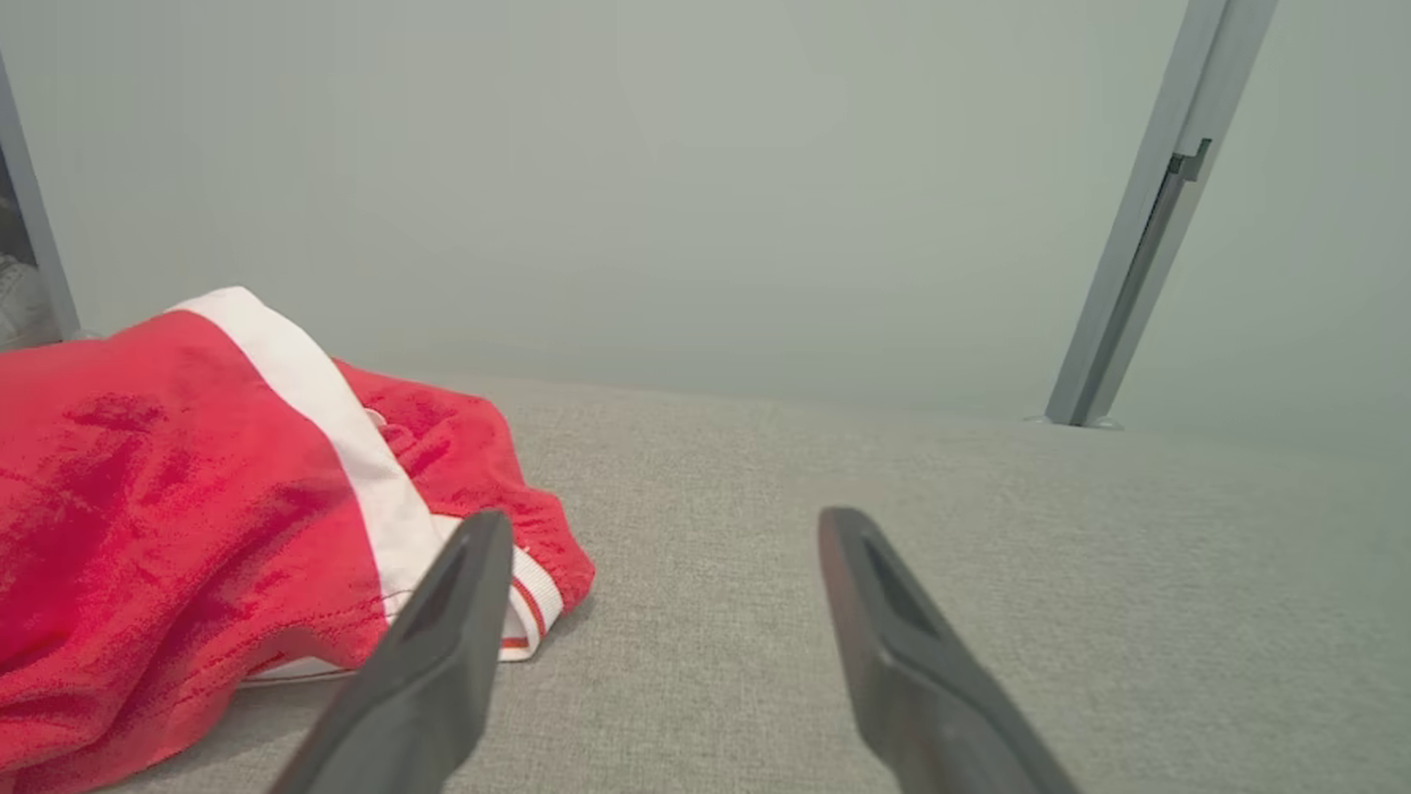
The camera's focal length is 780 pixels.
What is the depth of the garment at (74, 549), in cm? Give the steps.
Real size ≈ 12.7 cm
Edges: (12, 354), (143, 767)
Apparent size = √((143 − 12)² + (767 − 354)²) = 433 px
Distance = focal length × real size / apparent size = 780 × 12.7 / 433 = 22.9 cm
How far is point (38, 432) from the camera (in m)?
0.203
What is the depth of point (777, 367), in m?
0.749
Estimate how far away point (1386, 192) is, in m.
0.640
